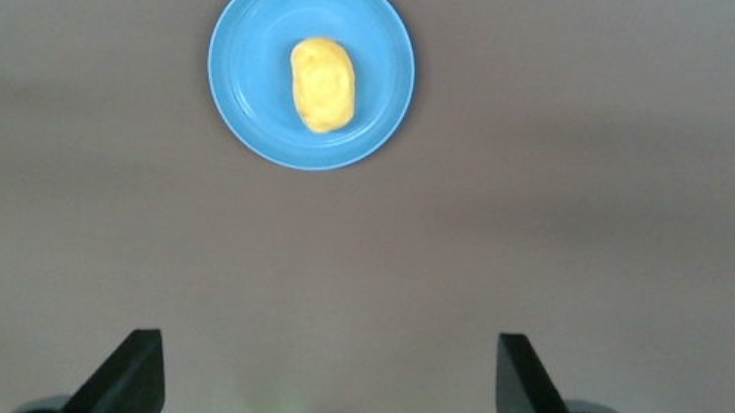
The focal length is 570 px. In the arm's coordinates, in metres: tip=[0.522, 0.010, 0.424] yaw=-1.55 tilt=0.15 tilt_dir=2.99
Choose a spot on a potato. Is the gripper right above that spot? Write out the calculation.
Potato: pixel (322, 85)
Spot straight below the gripper: (367, 88)
Gap right in the image ≈ -0.040 m
Gap up in the image ≈ 0.010 m
Image right, in the arm's axes = (cos(yaw), sin(yaw)) = (cos(-1.55), sin(-1.55)) = (0.021, -1.000)
Image up, in the arm's axes = (-sin(yaw), cos(yaw)) = (1.000, 0.021)
Move = gap right × image right + gap up × image up = -0.040 × (0.021, -1.000) + 0.010 × (1.000, 0.021) = (0.009, 0.040) m
Target = tip + move = (0.522, 0.010) + (0.009, 0.040) = (0.531, 0.050) m
Distance to move = √(0.009² + 0.040²) = 0.041 m
Lined up (within 0.02 m)? 0.041 ≥ 0.02, so no
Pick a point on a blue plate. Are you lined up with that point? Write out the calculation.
Blue plate: pixel (244, 27)
Spot straight below the gripper: (367, 88)
Gap right in the image ≈ -0.118 m
Gap up in the image ≈ 0.062 m
Image right, in the arm's axes = (cos(yaw), sin(yaw)) = (cos(-1.55), sin(-1.55)) = (0.021, -1.000)
Image up, in the arm's axes = (-sin(yaw), cos(yaw)) = (1.000, 0.021)
Move = gap right × image right + gap up × image up = -0.118 × (0.021, -1.000) + 0.062 × (1.000, 0.021) = (0.060, 0.119) m
Target = tip + move = (0.522, 0.010) + (0.060, 0.119) = (0.582, 0.129) m
Distance to move = √(0.060² + 0.119²) = 0.133 m
Lined up (within 0.02 m)? 0.133 ≥ 0.02, so no
